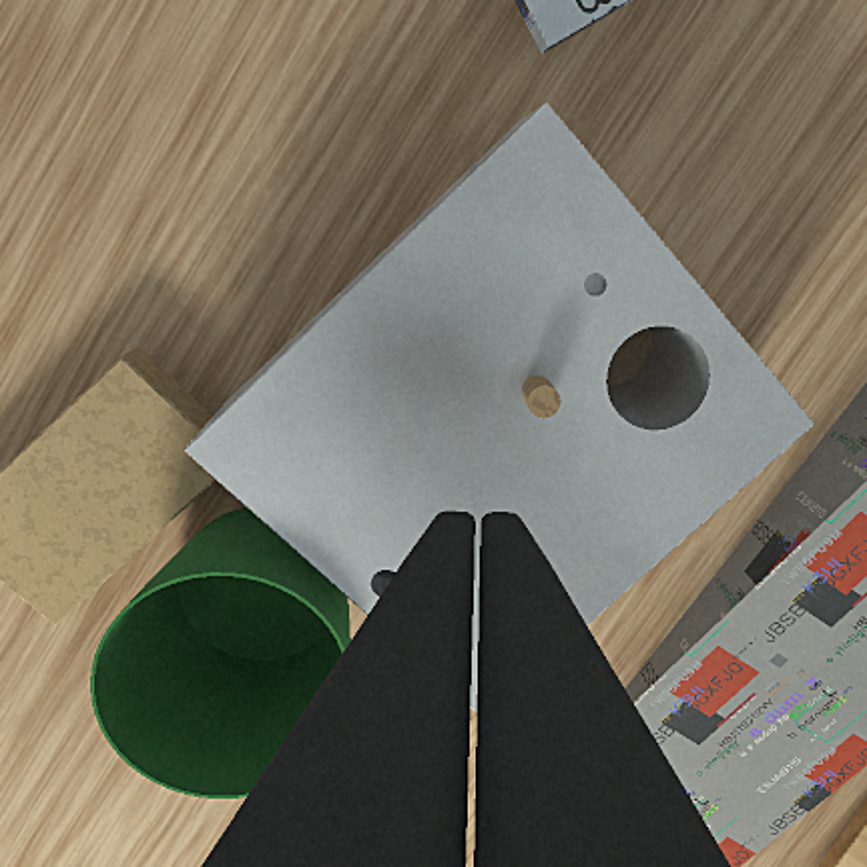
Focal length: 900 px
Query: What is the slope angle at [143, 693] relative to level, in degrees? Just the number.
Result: 85
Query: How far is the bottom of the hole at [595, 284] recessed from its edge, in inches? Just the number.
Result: 0.2
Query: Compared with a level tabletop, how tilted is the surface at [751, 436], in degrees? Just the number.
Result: 0
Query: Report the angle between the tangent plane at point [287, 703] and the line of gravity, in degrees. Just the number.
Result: 5
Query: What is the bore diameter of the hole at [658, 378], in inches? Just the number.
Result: 1.2
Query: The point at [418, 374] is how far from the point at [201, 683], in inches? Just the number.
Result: 5.8
